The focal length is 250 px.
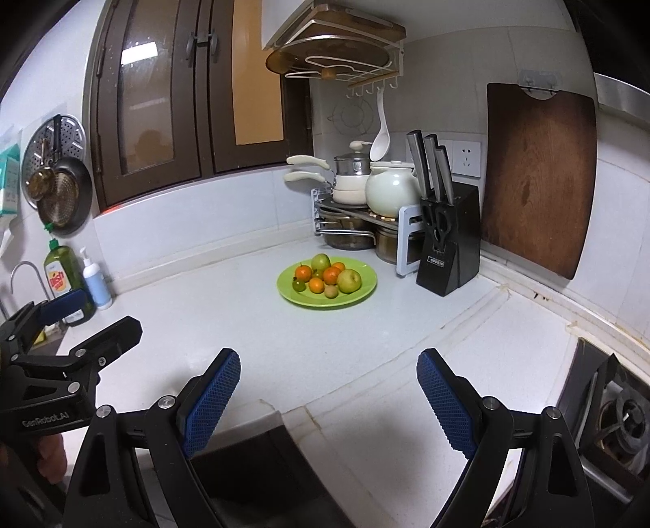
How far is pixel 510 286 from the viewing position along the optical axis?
501mm

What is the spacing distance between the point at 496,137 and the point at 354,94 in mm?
469

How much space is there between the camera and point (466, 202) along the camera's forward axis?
419 millimetres

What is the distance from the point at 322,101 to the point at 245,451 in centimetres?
94.0

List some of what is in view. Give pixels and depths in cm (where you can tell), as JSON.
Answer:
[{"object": "gas hob", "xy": [609, 414]}, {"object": "lime green plate", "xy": [364, 291], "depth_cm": 51.2}, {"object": "small dark green fruit", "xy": [299, 286], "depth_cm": 54.0}]

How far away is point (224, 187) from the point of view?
0.670 meters

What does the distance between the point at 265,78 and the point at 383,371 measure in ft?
3.036

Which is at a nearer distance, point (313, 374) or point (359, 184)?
point (313, 374)

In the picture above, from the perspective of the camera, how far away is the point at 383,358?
36.5 centimetres

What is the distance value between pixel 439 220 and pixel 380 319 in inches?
8.56

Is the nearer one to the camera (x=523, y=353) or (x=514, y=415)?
(x=514, y=415)

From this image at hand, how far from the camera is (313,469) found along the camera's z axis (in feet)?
0.714

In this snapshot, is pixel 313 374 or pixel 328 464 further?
pixel 313 374

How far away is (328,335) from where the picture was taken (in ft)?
1.383

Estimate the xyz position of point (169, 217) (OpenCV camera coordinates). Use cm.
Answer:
(-47.0, -18.3, 61.5)

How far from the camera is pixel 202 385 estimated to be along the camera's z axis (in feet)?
0.259

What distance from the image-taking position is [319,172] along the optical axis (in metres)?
0.793

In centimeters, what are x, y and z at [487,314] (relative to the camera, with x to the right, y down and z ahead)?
(32.4, 7.1, 43.3)
